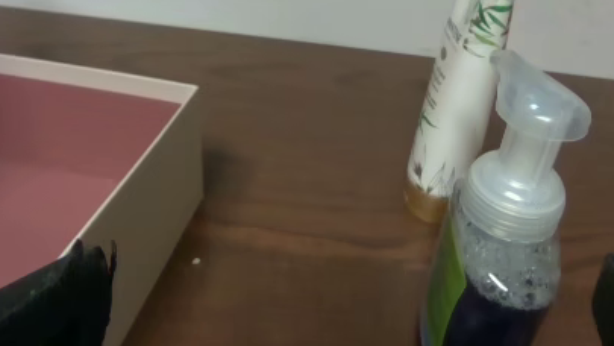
Along the approach vector, what's the offset from the TCP to the white leaf-printed tube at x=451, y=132 (metres)? Round it.
=> It's 0.21 m.
What lateral correction lines the TCP up with the white leaf-printed tube (metres)? Round it.
=> Should be 0.06 m right.
